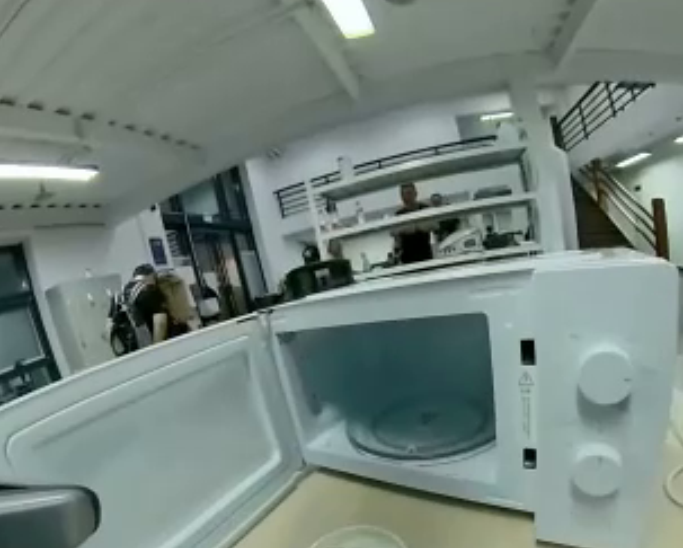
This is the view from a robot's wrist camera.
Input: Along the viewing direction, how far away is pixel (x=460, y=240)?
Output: Roughly 10.0 feet from the viewpoint.
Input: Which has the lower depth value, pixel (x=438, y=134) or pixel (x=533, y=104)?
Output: Closer: pixel (x=533, y=104)
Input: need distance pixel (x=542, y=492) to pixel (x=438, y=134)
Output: Around 17.4 feet.
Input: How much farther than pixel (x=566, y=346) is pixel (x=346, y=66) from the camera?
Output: About 8.7 feet.
